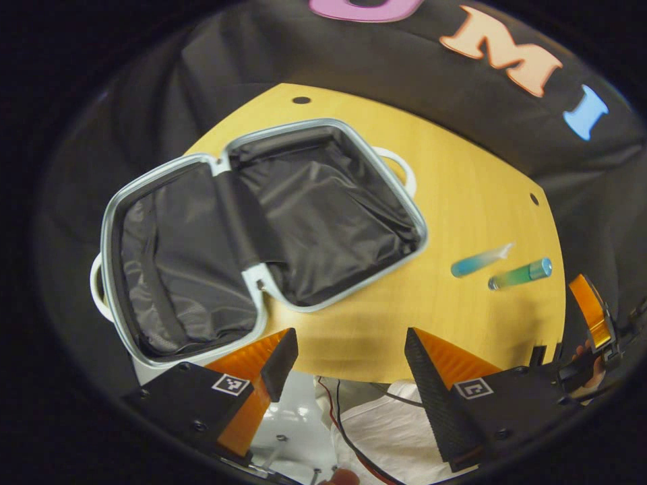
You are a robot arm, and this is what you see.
What's the z-distance of the point at (x=437, y=123) from the camera in centimeters?
approx. 48.8 centimetres

Depth-wise, the point at (x=252, y=241) or the point at (x=456, y=217): which comes first?
the point at (x=252, y=241)

distance from the point at (x=252, y=241) to the point at (x=480, y=346) in centimeters?
approx. 39.6 centimetres

Where along the depth axis is the point at (x=428, y=220), counting from the camera in centimeters?
approx. 33.6 centimetres

How far apart are the point at (x=428, y=220) and the point at (x=456, y=217) in real space, point to point in centimeters?
approx. 7.1 centimetres

